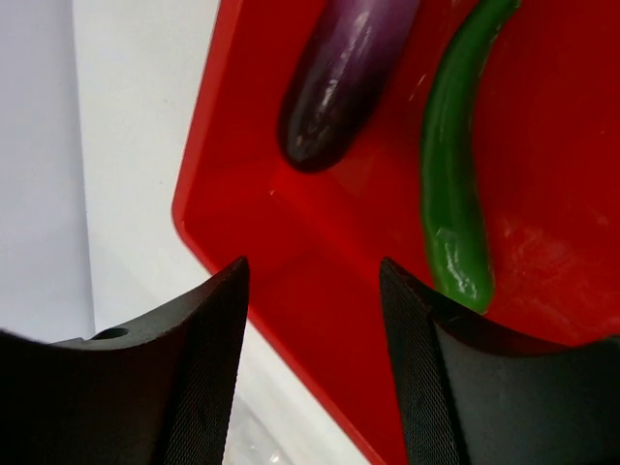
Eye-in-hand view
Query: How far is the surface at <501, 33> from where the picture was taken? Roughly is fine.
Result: 16 cm
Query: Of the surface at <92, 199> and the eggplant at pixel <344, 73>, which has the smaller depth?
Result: the eggplant at pixel <344, 73>
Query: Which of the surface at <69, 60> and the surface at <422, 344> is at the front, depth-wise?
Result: the surface at <422, 344>
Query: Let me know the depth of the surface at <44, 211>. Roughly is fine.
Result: 51 cm
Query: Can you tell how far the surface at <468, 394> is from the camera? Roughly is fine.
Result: 5 cm
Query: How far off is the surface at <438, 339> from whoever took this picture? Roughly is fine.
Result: 8 cm
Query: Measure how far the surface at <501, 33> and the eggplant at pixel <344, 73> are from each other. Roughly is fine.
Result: 7 cm
